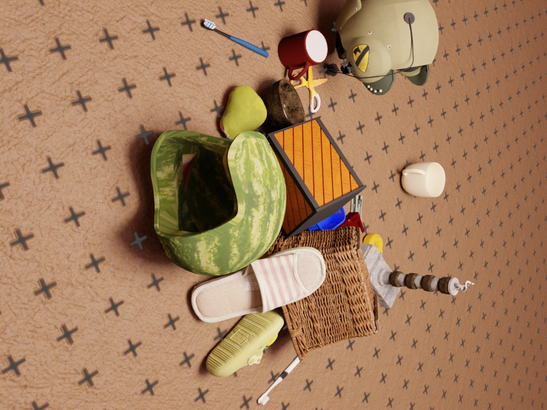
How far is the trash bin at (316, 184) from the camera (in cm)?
105.5
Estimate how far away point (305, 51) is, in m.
1.105
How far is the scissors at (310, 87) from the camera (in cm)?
121.3
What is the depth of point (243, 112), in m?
1.019
